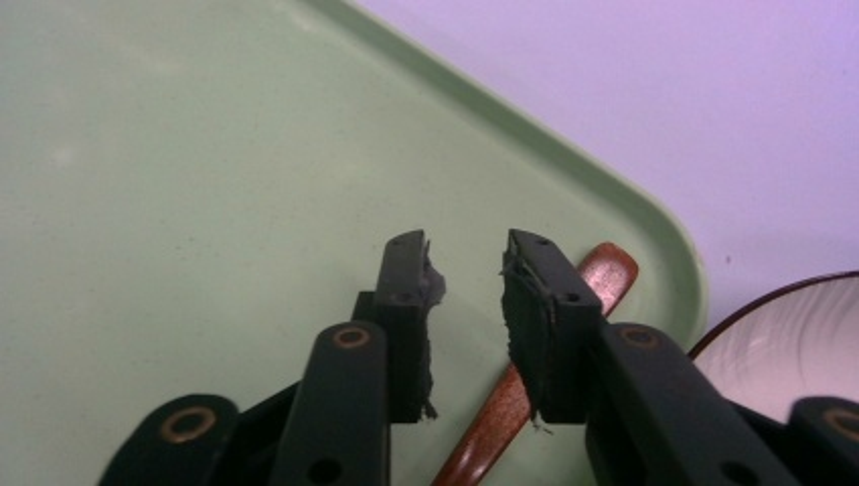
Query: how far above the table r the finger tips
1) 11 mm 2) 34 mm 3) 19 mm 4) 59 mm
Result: 2)
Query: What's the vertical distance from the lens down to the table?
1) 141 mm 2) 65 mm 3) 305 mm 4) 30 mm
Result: 1)
